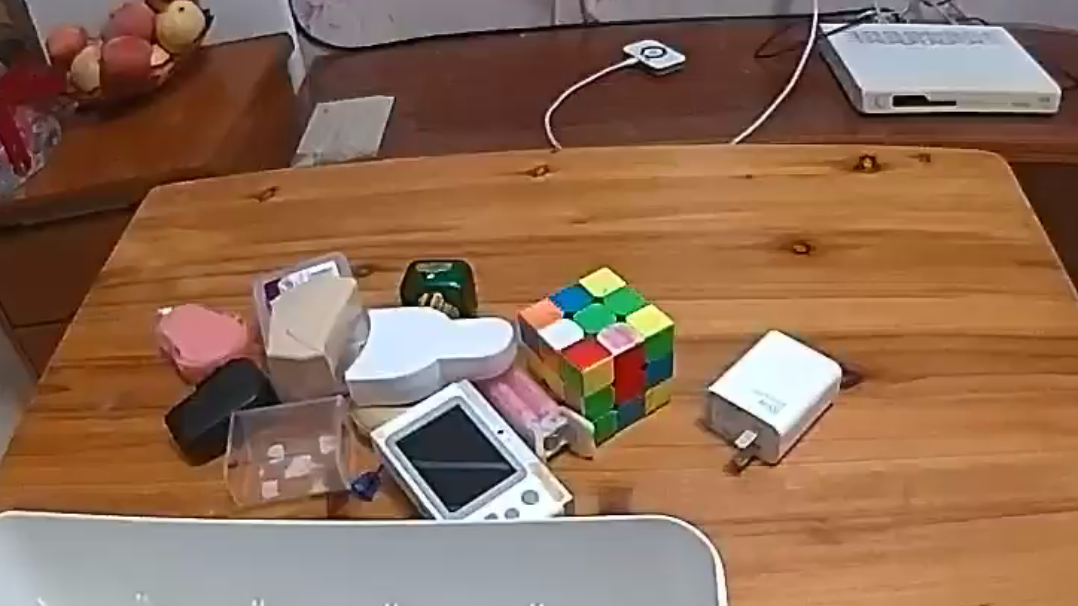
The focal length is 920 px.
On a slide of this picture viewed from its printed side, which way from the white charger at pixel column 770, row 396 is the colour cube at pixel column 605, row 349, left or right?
Left

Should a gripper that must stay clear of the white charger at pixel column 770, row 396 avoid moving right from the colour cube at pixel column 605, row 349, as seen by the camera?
Yes

